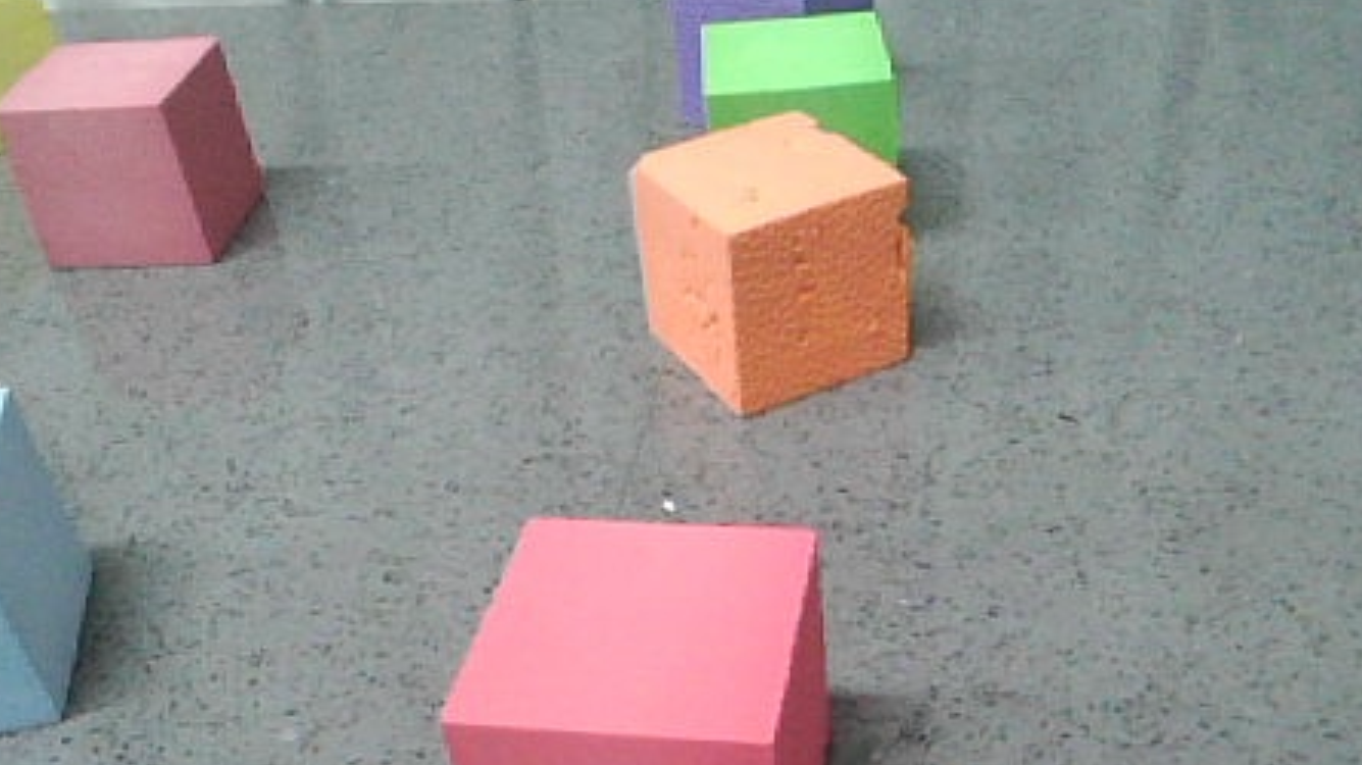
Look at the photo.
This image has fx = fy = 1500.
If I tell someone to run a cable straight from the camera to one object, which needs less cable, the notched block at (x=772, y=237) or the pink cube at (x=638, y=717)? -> the pink cube
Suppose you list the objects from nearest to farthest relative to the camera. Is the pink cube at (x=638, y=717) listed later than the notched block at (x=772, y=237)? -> no
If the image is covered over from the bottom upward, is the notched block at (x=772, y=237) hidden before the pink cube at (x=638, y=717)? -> no
